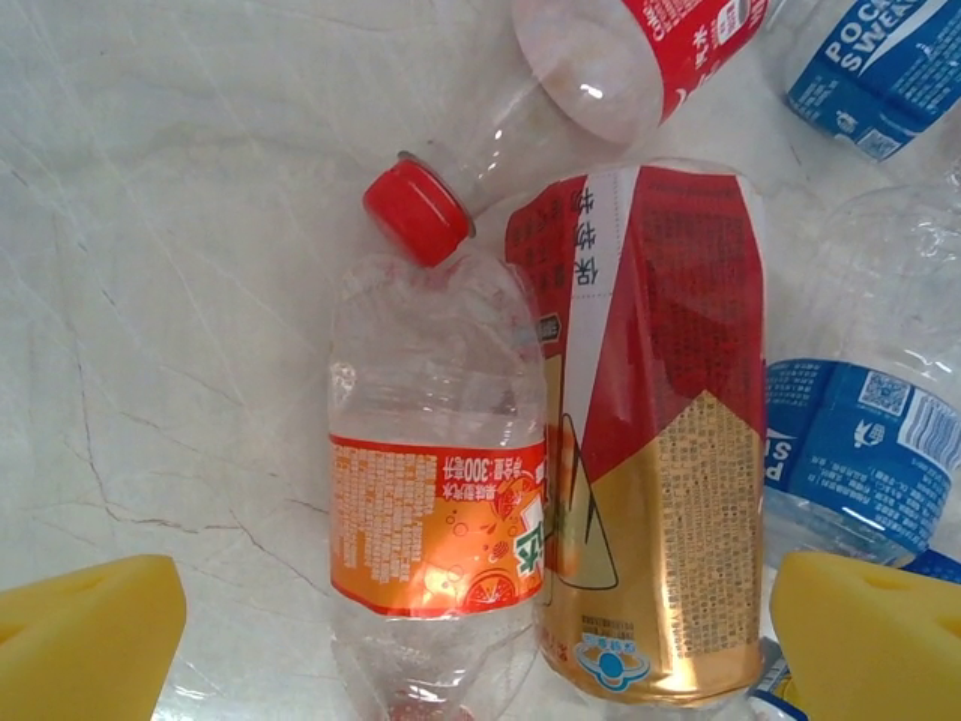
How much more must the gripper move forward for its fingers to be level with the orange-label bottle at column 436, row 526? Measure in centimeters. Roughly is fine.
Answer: 4 cm
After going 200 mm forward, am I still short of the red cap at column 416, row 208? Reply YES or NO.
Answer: NO
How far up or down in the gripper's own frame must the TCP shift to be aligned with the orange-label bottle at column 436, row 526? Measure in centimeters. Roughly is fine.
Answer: down by 2 cm
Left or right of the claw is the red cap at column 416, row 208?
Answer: left
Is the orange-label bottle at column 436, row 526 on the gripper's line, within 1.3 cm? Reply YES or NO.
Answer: NO
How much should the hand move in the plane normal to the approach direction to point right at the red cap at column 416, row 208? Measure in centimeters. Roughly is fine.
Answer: left by 2 cm and up by 4 cm
